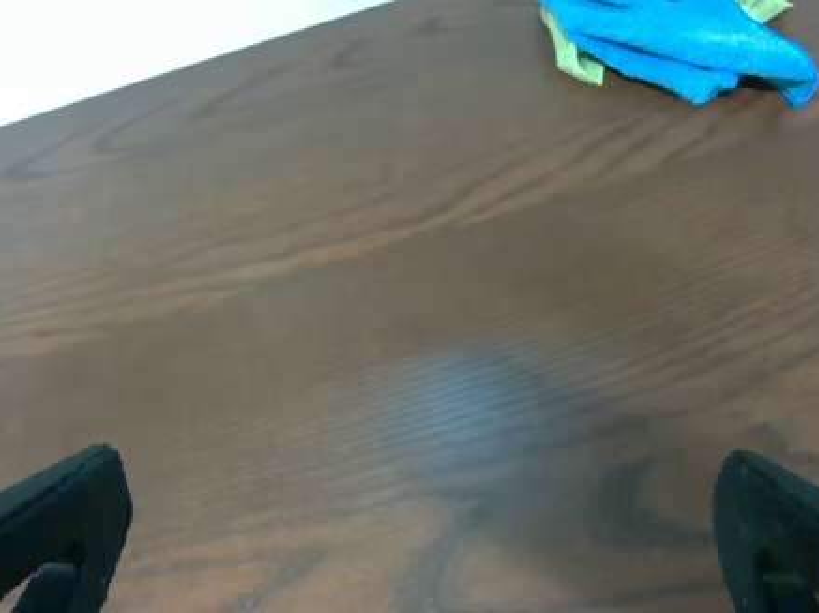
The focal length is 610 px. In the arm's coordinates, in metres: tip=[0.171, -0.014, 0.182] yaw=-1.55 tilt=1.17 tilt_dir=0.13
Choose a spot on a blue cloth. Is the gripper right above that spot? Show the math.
Blue cloth: pixel (671, 14)
Where the gripper would land: below the image
Gap right in the image: about 0.150 m
Gap up in the image: about 0.385 m
Image right, in the arm's axes = (cos(yaw), sin(yaw)) = (cos(-1.55), sin(-1.55)) = (0.021, -1.000)
Image up, in the arm's axes = (-sin(yaw), cos(yaw)) = (1.000, 0.021)
Move = gap right * image right + gap up * image up = 0.150 * (0.021, -1.000) + 0.385 * (1.000, 0.021) = (0.388, -0.142) m
Target = tip + move = (0.171, -0.014) + (0.388, -0.142) = (0.559, -0.156) m
Length of the move = sqrt(0.388^2 + (-0.142)^2) = 0.413 m
Lined up (within 0.02 m)? 0.413 >= 0.02, so no
